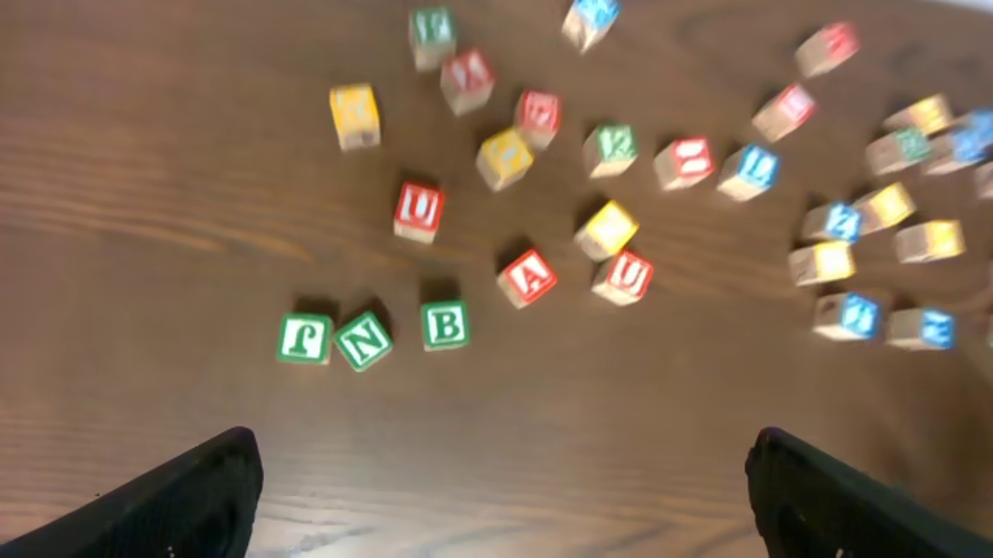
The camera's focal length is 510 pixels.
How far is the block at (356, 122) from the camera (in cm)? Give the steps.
True span ≈ 4.1 cm
Opposite edges: (349, 86), (361, 145)
Apparent span = sqrt((361 - 349)^2 + (145 - 86)^2) = 60 px
Depth = focal length * true span / apparent span = 510 * 4.1 / 60 = 34.9 cm
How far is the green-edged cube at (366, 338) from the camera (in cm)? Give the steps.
True span ≈ 3.0 cm
Opposite edges: (345, 354), (383, 327)
Apparent span = sqrt((383 - 345)^2 + (354 - 327)^2) = 47 px
Depth = focal length * true span / apparent span = 510 * 3.0 / 47 = 32.6 cm
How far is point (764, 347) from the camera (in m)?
0.42
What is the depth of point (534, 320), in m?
0.39
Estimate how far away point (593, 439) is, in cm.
38.1
